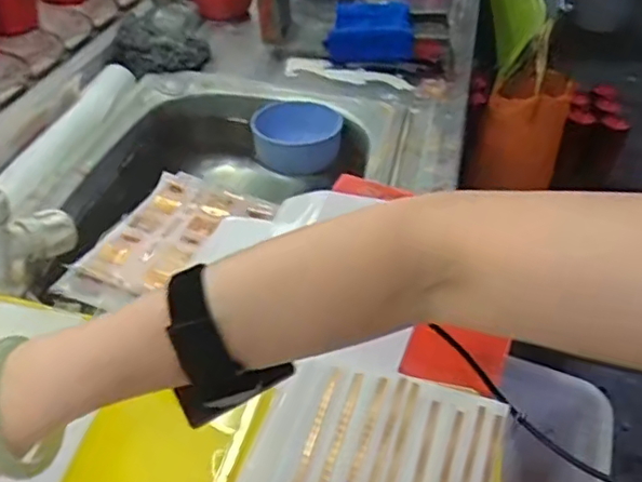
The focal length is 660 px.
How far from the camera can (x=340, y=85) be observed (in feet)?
2.98

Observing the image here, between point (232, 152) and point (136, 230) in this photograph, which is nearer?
point (136, 230)

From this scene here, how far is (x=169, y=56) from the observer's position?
88.8 centimetres

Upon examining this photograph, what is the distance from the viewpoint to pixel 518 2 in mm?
1141

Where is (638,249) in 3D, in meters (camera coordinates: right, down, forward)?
(0.131, 0.003, 0.264)

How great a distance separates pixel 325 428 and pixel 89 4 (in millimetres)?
801

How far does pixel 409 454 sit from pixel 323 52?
657 millimetres

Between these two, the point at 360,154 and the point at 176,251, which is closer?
the point at 176,251

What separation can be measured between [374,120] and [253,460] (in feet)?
1.69

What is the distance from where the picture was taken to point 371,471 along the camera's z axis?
17.54 inches

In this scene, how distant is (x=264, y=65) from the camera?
0.97 meters

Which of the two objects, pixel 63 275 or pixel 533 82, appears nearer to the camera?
pixel 63 275

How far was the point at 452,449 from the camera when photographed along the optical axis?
45.6cm

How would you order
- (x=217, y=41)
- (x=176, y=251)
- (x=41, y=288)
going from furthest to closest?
(x=217, y=41) → (x=176, y=251) → (x=41, y=288)

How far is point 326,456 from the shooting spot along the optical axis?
0.45 meters

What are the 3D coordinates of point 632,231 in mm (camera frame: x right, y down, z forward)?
(130, -4, 266)

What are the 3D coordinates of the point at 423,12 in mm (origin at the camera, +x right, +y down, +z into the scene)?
(161, -360, 1030)

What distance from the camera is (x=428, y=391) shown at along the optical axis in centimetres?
49.0

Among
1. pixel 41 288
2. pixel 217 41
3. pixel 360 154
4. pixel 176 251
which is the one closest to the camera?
pixel 41 288

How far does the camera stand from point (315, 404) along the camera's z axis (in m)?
0.48

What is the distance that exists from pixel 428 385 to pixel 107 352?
255 millimetres

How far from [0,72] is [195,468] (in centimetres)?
61.4

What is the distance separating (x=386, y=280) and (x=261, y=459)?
0.590ft
